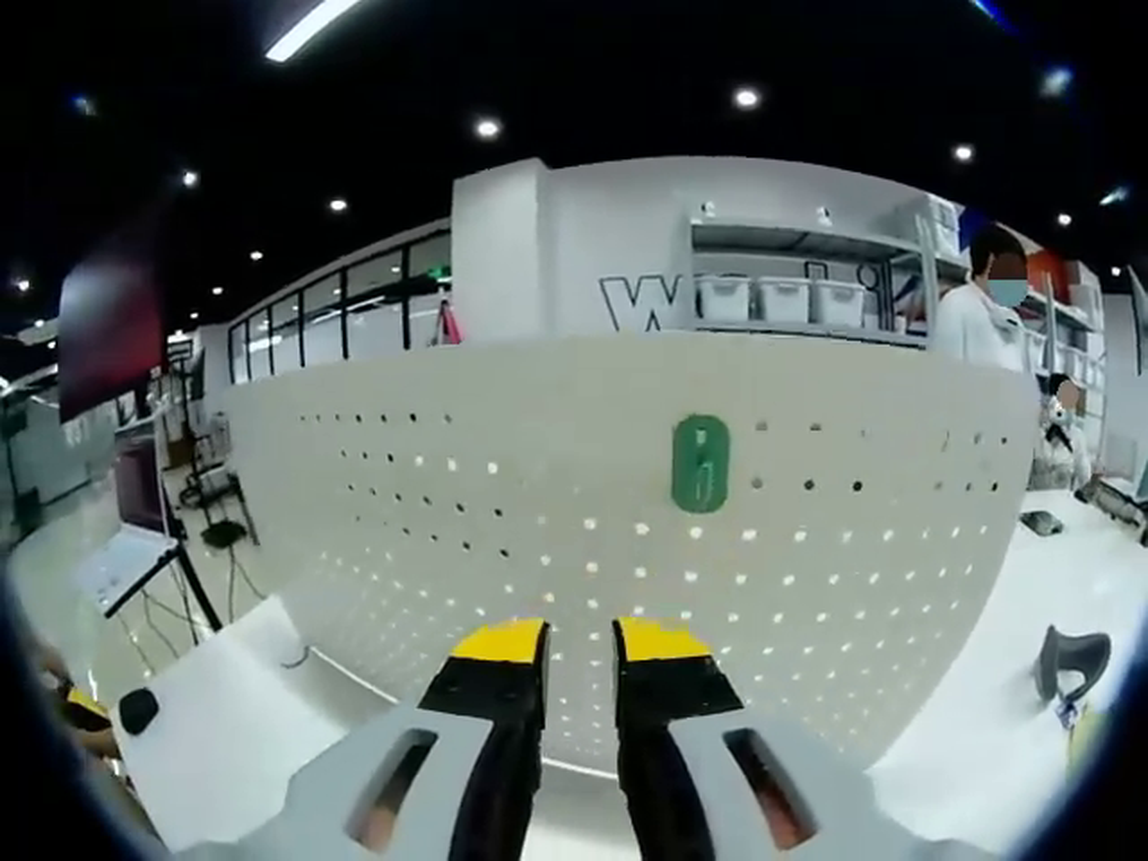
How far does the small green plastic hook @ 700,463 lie from the point of view of this shot? Measure in centimeters. Return JSON.
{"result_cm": 16.1}
gripper aperture needed for the small green plastic hook @ 700,463? Measure in centimeters. Return JSON.
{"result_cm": 2.6}
Give the 3D distance separating the small green plastic hook @ 700,463 and the white perforated metal pegboard @ 539,539. Measure in centimeters. Return JSON.
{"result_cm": 9.3}
